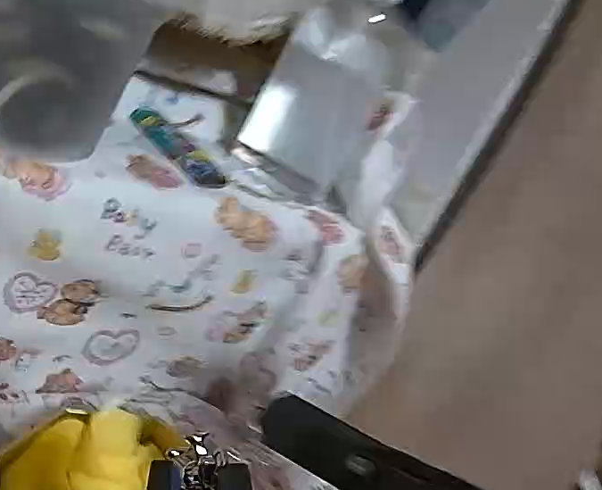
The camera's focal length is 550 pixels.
Query: Tell me how far into the scene the spot at <568, 87> sits, measured from the camera. (in centimeters)
Result: 35.8
Query: Tell me how far into the scene the spot at <82, 100> sits, measured from the camera. (in centimeters)
Result: 22.8
Query: Tell me how far into the scene the spot at <533, 477> sits, measured from the camera. (in centimeters)
Result: 33.9
Query: Tell me how far into the scene the spot at <493, 436> sits, measured from the camera. (in centimeters)
Result: 36.4
Query: Tell me how far into the scene the spot at <46, 49> sits, measured from the camera. (in centimeters)
Result: 20.4
Query: Tell me how far into the scene the spot at <477, 57> sits, measured from the camera. (in centimeters)
Result: 41.0
Query: Work out how far the spot at <529, 314> is from the camera's viewpoint. (in centimeters)
Result: 36.2
